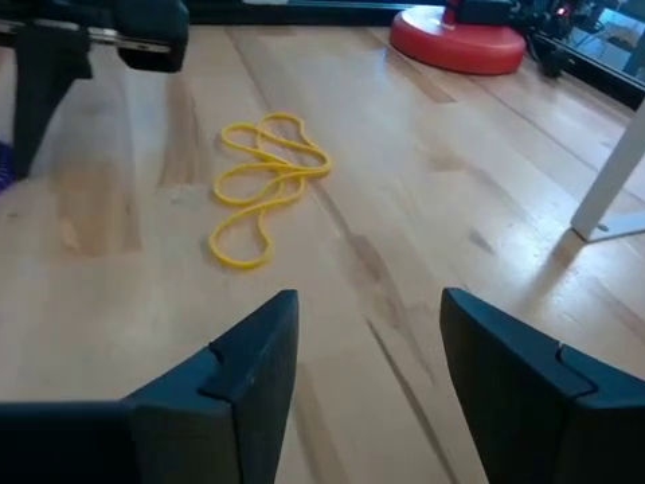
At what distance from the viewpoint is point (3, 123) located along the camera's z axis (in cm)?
27.9

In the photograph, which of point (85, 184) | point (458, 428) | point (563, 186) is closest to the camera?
point (458, 428)

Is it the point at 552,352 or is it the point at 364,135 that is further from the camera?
the point at 364,135

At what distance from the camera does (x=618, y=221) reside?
0.265 metres

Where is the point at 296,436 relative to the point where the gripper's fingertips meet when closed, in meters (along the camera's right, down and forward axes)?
(-0.023, 0.049, 0.042)

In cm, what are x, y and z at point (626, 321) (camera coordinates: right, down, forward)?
(14.8, 3.9, 20.6)

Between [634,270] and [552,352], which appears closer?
[552,352]

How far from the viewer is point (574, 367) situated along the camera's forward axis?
2.62 inches

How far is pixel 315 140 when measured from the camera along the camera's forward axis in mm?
302

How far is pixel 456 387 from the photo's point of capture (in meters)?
0.096

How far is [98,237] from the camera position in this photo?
0.212 metres

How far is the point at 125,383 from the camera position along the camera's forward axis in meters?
0.159

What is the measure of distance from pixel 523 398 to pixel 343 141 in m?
0.255

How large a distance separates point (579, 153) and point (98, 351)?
1.132 ft

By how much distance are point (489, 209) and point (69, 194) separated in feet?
0.779

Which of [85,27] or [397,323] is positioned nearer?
[397,323]

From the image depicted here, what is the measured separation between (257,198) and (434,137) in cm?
15.3

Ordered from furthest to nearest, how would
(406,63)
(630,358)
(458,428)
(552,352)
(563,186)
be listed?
(406,63), (563,186), (630,358), (458,428), (552,352)

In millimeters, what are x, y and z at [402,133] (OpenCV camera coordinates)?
(60, -80, 324)

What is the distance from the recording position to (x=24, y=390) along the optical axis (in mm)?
154

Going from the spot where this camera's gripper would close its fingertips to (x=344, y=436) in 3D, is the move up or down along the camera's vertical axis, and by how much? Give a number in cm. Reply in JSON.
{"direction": "down", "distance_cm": 5.0}

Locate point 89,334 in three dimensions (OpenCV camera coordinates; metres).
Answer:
(-0.091, 0.036, 0.173)

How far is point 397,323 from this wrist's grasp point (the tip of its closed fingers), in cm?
8.7

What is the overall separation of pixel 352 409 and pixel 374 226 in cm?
10.7

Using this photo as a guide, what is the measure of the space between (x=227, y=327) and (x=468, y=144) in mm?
230

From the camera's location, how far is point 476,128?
343 millimetres

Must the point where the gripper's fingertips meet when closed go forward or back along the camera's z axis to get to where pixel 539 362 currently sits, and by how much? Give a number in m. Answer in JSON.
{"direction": "back", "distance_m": 0.040}
